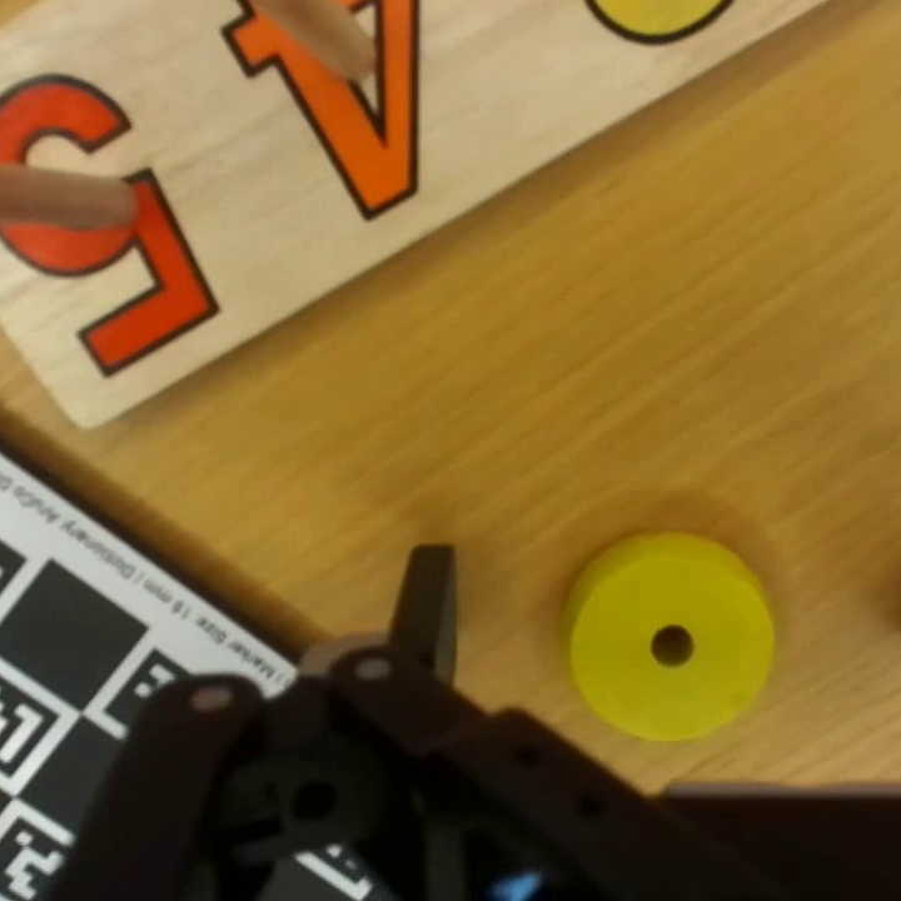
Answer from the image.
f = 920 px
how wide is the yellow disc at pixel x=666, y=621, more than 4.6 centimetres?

no

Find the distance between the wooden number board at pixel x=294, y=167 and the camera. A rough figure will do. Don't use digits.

thirteen centimetres

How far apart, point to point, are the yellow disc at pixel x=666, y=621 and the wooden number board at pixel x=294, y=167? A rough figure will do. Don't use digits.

nine centimetres

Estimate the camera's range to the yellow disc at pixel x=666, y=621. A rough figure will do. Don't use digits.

sixteen centimetres

